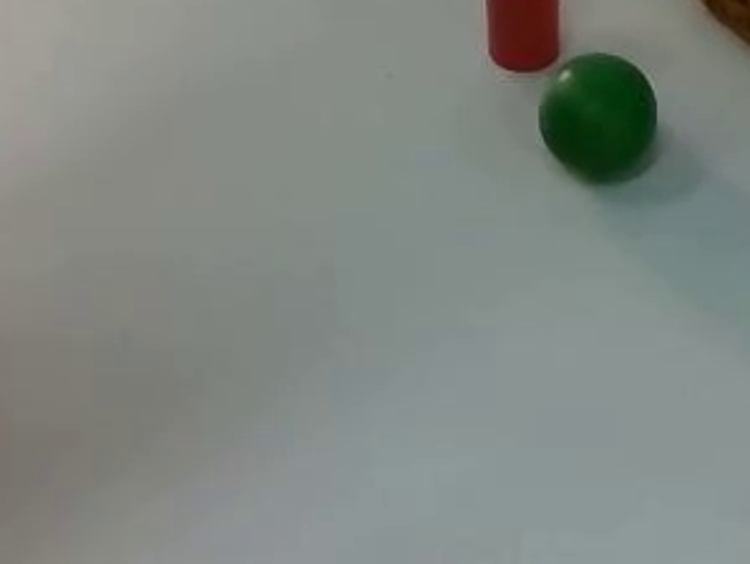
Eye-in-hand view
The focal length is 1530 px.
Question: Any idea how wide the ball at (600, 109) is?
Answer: 1.6 inches

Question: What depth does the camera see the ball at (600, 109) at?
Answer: 21.5 inches

